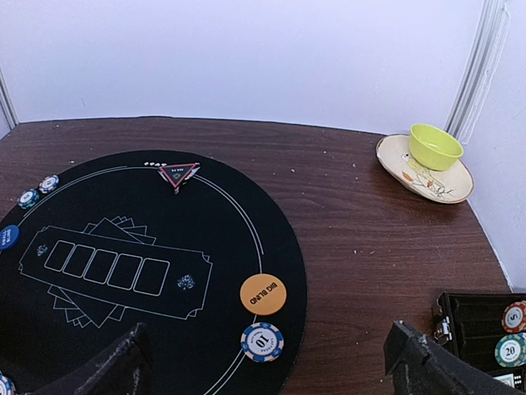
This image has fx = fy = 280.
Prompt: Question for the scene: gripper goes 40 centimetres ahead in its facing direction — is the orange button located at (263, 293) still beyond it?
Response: no

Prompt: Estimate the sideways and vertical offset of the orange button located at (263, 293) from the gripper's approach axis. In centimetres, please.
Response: left 0.6 centimetres, down 12.0 centimetres

